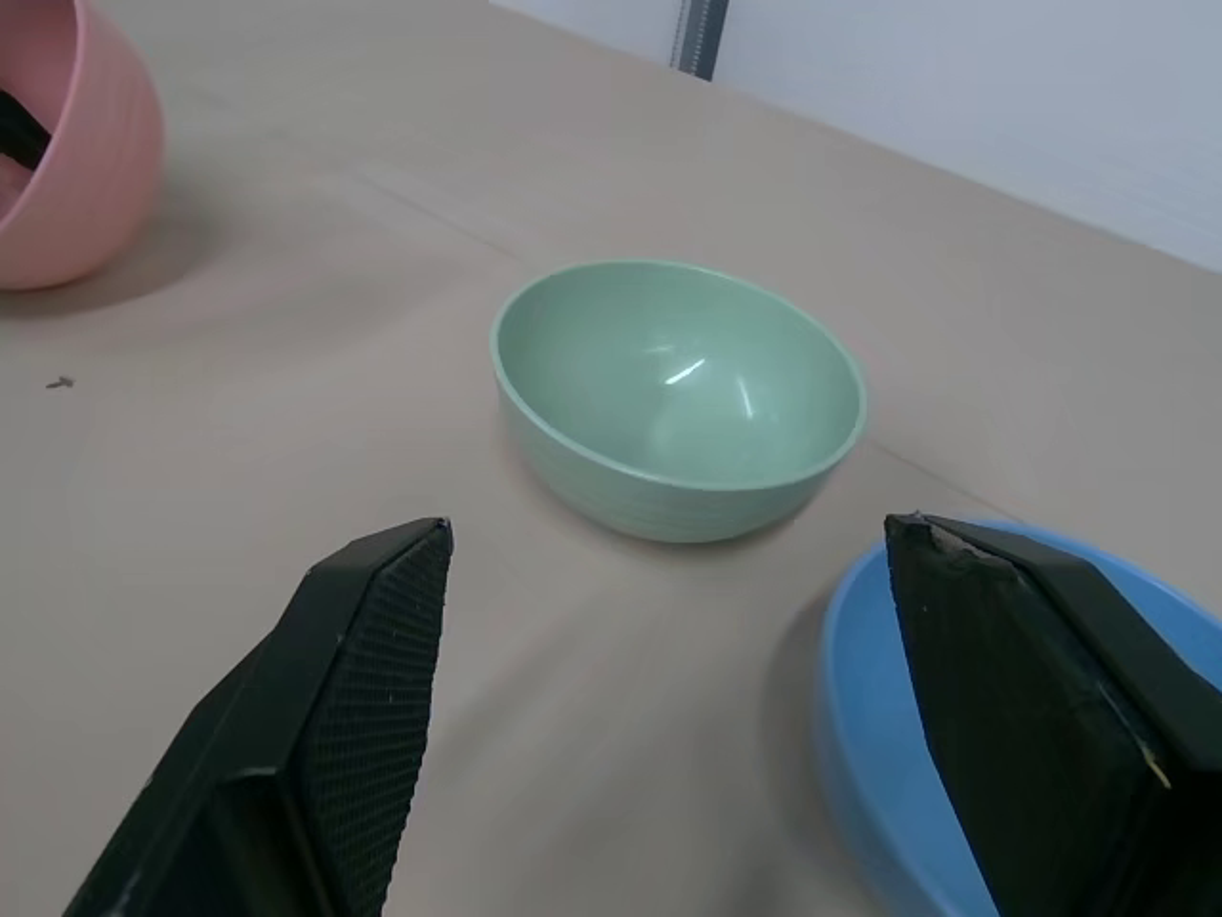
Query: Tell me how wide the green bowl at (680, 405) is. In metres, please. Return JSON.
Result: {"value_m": 0.120}
